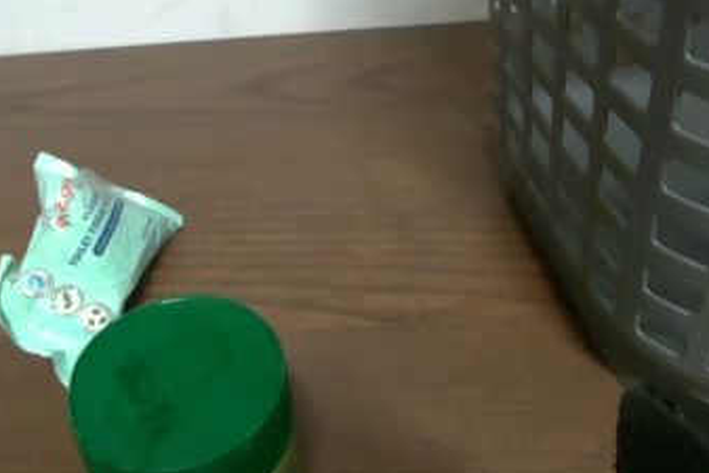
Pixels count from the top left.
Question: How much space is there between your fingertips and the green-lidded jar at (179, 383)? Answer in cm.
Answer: 11.6 centimetres

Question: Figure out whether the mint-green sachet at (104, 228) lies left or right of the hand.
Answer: left

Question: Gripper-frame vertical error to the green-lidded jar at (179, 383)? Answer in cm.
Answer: 7.4 centimetres down

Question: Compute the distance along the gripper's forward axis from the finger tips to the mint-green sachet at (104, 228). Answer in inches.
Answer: 8.7 inches

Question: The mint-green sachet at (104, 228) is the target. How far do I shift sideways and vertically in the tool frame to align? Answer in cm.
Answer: 8.9 centimetres left; 10.1 centimetres down

